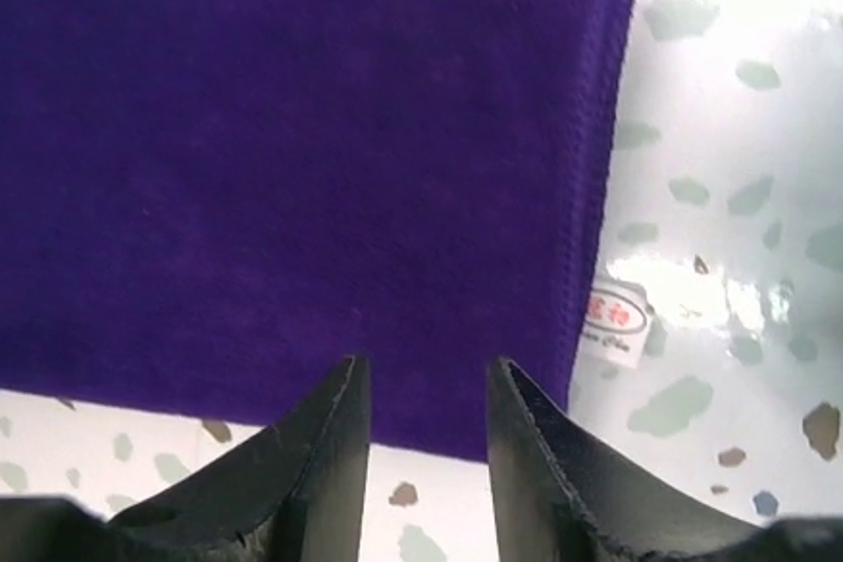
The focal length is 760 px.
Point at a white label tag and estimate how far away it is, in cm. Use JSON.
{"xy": [616, 320], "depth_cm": 23.2}
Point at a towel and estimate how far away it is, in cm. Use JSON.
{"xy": [137, 158], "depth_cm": 22.5}
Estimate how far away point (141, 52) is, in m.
0.215
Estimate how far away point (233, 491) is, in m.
0.082
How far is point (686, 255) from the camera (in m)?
0.223
